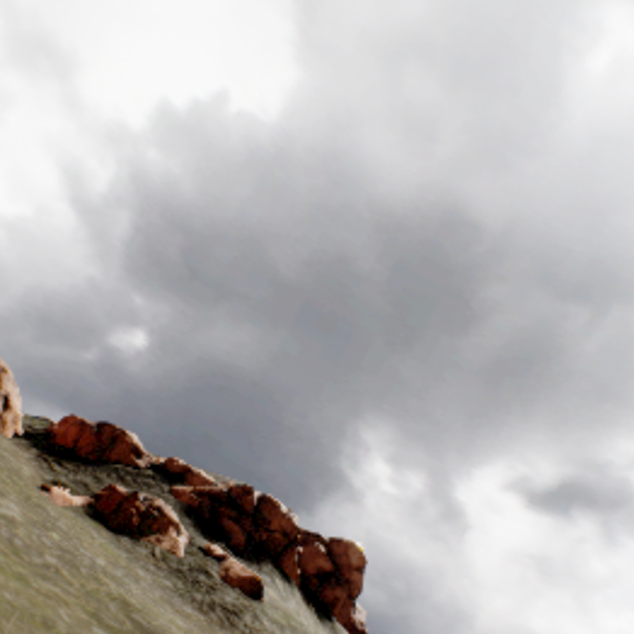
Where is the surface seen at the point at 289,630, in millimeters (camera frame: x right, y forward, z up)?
(-1687, 43076, -18650)

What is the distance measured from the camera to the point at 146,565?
4064 centimetres

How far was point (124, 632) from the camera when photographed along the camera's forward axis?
86.2 feet

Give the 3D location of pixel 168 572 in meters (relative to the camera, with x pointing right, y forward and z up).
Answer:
(-8.47, 41.37, -14.59)

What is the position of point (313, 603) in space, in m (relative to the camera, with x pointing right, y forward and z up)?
(-0.36, 57.93, -22.81)

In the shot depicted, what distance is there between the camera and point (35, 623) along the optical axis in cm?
2093

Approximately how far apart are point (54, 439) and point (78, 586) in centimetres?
3280

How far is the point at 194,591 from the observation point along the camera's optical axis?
40.3 m

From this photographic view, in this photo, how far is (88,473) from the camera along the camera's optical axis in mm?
53353

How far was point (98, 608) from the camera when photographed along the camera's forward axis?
89.1 ft

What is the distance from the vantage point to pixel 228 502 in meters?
55.2

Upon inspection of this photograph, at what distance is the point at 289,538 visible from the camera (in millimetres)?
55890

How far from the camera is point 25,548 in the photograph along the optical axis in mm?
28110
